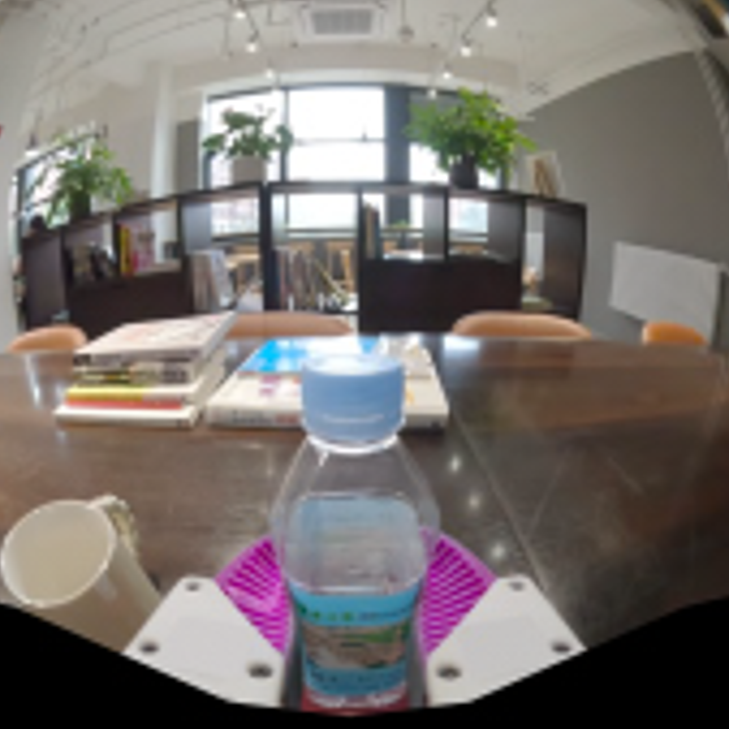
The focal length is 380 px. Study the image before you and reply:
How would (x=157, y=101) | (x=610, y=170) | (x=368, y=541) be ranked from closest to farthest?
(x=368, y=541) < (x=610, y=170) < (x=157, y=101)

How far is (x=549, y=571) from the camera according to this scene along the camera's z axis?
0.732 ft

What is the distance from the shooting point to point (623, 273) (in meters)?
3.073

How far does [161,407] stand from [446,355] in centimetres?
48.5

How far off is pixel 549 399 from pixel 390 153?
5764 mm

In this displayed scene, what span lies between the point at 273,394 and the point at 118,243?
1.542 m

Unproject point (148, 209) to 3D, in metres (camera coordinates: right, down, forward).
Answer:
(-0.976, -0.720, 1.411)

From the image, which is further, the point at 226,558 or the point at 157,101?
the point at 157,101

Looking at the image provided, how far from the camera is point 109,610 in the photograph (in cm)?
11.4

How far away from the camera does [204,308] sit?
160.7 cm

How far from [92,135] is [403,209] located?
539.1 centimetres

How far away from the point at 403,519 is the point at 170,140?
21.941ft

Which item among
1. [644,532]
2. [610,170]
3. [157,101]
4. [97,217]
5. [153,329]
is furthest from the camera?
[157,101]

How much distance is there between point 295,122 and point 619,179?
462.7cm

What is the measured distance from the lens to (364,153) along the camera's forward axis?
519.7 centimetres

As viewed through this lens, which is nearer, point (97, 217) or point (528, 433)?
point (528, 433)

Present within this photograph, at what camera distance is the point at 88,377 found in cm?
44.9

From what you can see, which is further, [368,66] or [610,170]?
[368,66]

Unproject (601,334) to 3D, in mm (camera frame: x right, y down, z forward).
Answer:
(2667, -354, 3618)

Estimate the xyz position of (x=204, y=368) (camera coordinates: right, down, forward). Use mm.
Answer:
(-222, 5, 495)

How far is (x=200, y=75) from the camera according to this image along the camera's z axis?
13.569 ft

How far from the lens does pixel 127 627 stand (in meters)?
0.120

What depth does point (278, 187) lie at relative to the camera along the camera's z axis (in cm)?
139.4
